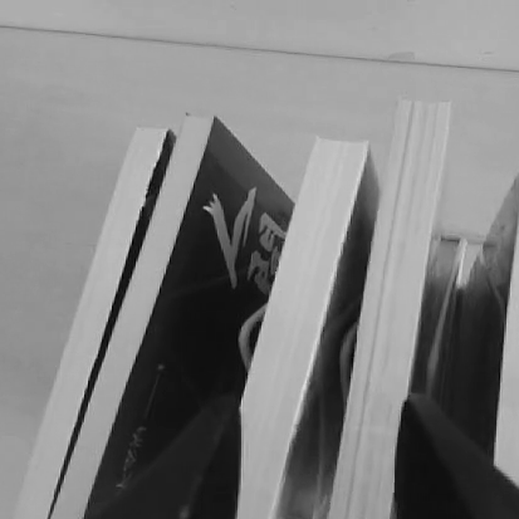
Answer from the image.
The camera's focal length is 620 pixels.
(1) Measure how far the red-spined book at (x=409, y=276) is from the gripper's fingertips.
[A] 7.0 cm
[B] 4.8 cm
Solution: [A]
